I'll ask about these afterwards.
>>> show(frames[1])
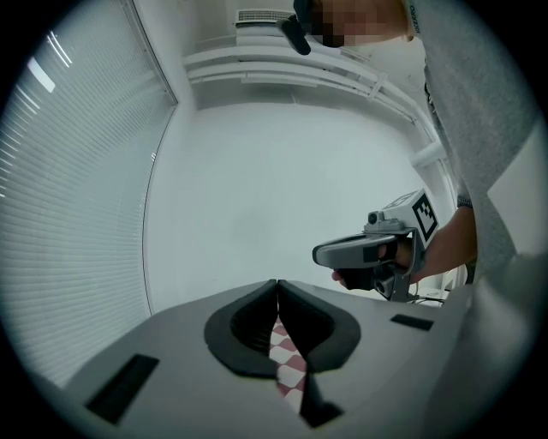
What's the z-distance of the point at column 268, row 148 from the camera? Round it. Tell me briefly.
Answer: Roughly 95 centimeters.
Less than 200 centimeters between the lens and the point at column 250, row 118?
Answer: yes
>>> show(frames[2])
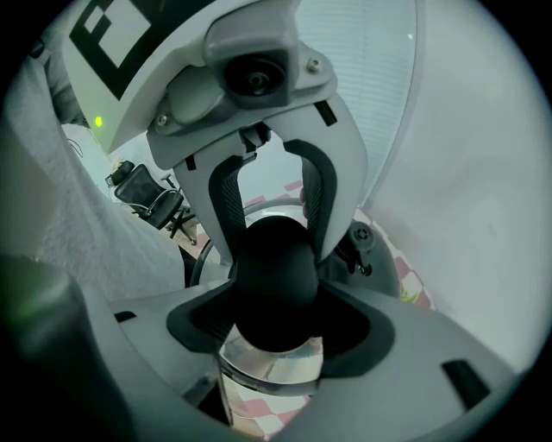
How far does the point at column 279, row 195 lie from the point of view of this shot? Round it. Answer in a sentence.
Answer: The point at column 279, row 195 sits about 50 centimeters away.
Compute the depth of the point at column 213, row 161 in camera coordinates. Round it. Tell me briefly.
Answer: Close to 8 centimeters.
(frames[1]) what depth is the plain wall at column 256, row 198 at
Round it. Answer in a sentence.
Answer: The camera is 86 centimeters from the plain wall at column 256, row 198.
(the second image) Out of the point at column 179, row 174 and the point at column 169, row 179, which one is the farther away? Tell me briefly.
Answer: The point at column 169, row 179, by depth.
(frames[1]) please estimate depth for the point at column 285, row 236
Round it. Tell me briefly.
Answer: 83 centimeters from the camera.
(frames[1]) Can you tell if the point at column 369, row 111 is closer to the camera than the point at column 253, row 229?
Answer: no
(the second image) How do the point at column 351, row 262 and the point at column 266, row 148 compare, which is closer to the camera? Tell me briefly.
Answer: the point at column 351, row 262
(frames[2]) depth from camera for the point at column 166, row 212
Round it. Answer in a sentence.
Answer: The point at column 166, row 212 sits about 104 centimeters away.
